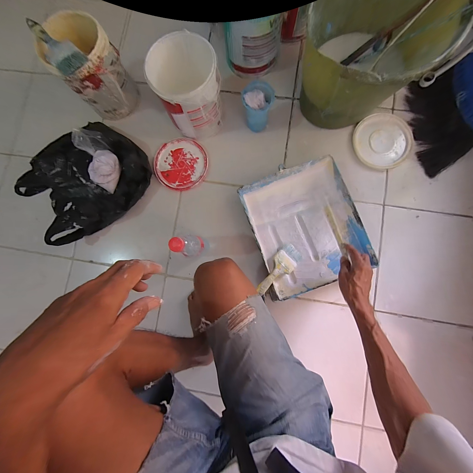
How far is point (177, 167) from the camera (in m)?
0.667
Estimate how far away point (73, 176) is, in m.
0.600
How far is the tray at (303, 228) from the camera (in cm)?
59.4
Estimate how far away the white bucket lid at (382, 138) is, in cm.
64.5
